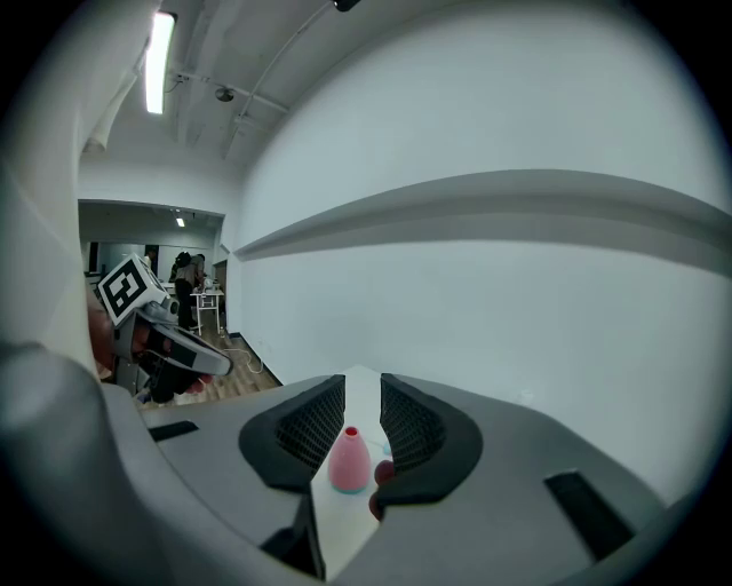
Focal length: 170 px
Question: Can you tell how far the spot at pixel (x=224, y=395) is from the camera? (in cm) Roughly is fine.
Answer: 127

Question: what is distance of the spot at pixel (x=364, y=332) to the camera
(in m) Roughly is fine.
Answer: 0.83

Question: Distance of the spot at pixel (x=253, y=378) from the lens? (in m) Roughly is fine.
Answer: 1.66

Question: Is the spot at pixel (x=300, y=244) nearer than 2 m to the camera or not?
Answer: yes

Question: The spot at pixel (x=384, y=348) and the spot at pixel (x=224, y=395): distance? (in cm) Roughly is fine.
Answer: 172

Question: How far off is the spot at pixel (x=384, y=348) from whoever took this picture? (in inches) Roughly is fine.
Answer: 29

